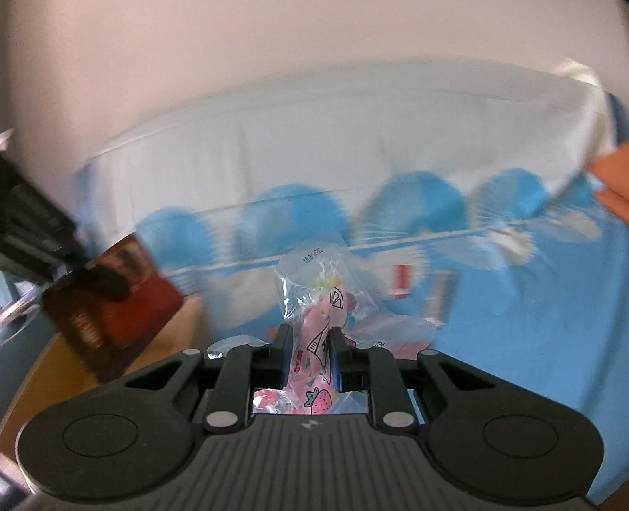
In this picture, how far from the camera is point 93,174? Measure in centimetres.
61.5 centimetres
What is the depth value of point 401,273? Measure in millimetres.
577 millimetres
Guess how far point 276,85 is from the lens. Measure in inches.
23.6 inches
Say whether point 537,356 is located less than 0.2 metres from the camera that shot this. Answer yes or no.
No
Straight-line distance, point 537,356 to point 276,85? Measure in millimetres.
725 millimetres
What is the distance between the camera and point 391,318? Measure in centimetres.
47.5 centimetres
